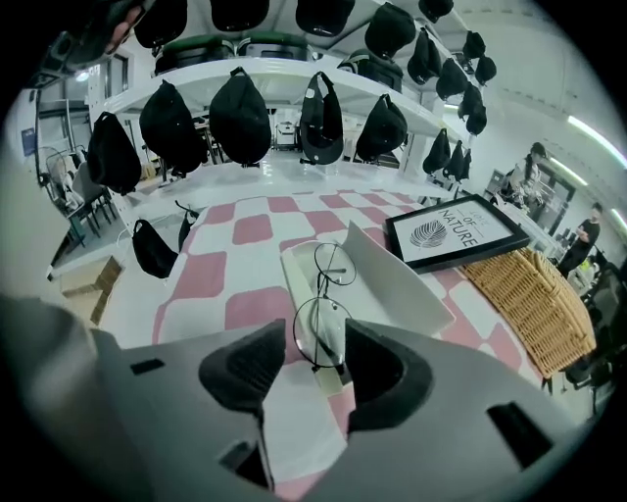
<question>Looking at this photo, what's the depth of point x=251, y=256?</question>
<answer>It's 7.9 inches away.</answer>
<question>distance camera the pink-and-white checked cloth at x=245, y=226</question>
<answer>Roughly 10.1 inches.</answer>
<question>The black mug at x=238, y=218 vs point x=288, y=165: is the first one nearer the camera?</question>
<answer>This image doesn't seem to have a black mug in it.</answer>
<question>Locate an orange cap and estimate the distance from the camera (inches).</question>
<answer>I don't see an orange cap.</answer>
